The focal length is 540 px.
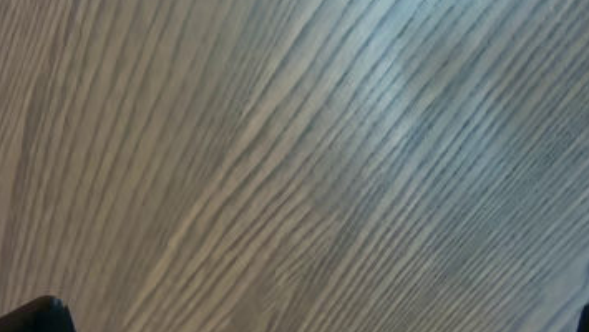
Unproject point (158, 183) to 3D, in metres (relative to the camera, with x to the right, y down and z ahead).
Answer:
(-0.076, 0.009, 0.308)

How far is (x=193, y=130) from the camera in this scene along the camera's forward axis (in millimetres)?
288

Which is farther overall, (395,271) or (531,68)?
(395,271)

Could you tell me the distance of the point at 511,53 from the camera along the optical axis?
8.38 inches

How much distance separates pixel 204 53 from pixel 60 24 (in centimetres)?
9.3

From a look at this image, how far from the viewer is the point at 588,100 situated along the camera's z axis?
0.680 ft

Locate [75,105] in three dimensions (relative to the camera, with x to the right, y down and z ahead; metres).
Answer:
(-0.126, -0.035, 0.315)

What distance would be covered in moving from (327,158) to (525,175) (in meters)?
0.09

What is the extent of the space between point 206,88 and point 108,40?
6.4 centimetres

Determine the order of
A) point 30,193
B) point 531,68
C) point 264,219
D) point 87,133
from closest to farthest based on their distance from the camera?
1. point 531,68
2. point 264,219
3. point 87,133
4. point 30,193

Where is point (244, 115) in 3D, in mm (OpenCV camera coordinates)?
(-25, -26, 272)

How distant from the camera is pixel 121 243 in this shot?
33.4 centimetres

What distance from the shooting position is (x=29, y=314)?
8.7cm

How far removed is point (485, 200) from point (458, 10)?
0.08m

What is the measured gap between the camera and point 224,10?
258mm

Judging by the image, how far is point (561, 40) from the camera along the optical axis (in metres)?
0.20

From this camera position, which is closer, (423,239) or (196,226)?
(423,239)

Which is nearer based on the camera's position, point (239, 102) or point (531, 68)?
point (531, 68)

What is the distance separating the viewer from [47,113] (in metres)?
0.33

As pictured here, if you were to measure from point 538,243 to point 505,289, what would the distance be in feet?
0.09

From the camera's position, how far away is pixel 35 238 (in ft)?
1.20

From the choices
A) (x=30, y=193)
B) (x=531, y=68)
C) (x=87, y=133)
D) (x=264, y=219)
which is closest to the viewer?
(x=531, y=68)

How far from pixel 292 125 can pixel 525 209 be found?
113 mm
